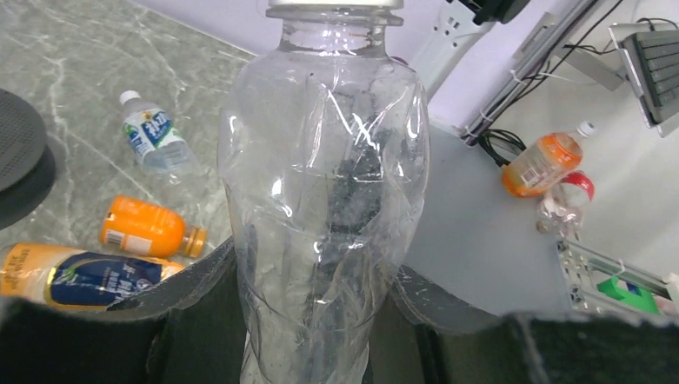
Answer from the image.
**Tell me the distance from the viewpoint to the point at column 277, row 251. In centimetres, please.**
9.7 centimetres

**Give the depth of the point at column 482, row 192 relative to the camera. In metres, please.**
0.833 metres

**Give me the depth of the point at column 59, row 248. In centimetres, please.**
39.1 centimetres

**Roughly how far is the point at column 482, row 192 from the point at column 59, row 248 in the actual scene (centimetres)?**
76.1 centimetres

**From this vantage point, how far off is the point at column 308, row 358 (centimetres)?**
11.3 centimetres

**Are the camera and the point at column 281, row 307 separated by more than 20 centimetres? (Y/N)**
N

